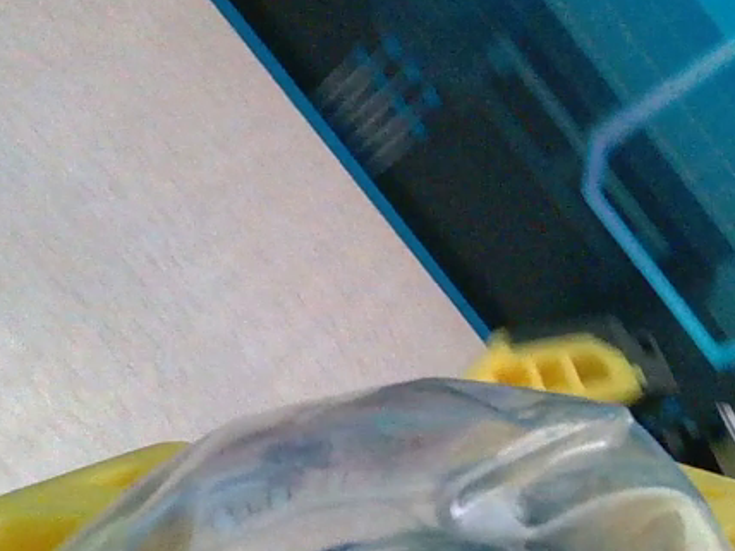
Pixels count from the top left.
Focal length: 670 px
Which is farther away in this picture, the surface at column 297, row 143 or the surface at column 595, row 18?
The surface at column 297, row 143, it's more distant.

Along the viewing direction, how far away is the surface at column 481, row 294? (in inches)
Approximately 33.5 inches.

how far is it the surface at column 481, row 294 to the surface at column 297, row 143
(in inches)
Straight line: 11.7 inches.

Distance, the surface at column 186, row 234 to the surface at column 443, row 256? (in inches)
14.2 inches or so.

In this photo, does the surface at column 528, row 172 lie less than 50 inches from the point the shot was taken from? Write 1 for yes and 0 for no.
1

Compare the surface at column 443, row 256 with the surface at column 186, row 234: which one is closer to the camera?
The surface at column 186, row 234.

